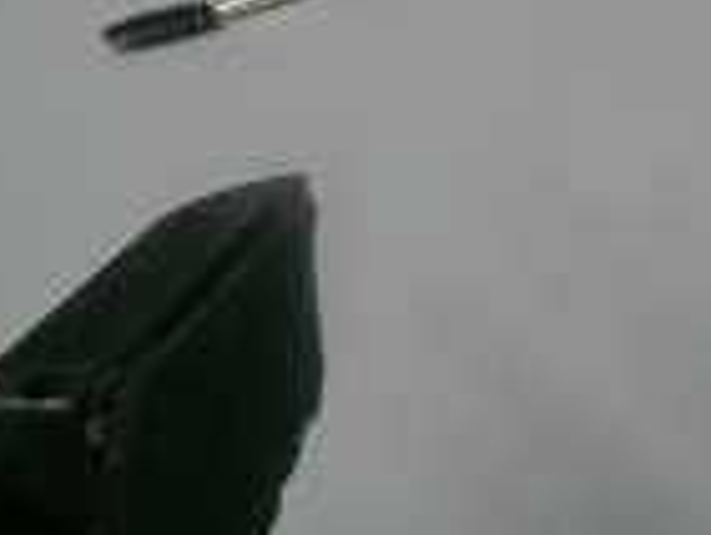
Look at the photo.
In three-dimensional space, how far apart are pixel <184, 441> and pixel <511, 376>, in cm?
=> 13.1 cm
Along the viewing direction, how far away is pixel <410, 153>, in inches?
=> 9.5 in
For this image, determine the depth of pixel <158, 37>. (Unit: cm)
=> 28.4 cm
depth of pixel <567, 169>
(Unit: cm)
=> 22.7 cm
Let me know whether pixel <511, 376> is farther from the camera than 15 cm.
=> Yes
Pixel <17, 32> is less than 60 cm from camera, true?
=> Yes
